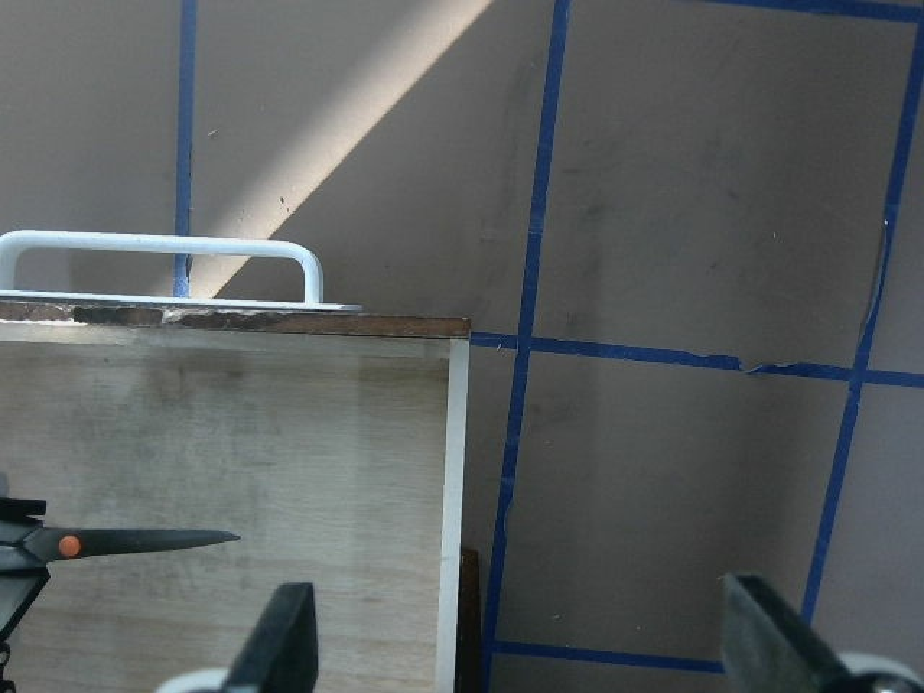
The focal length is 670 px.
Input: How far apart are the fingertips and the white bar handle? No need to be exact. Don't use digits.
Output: thirty centimetres
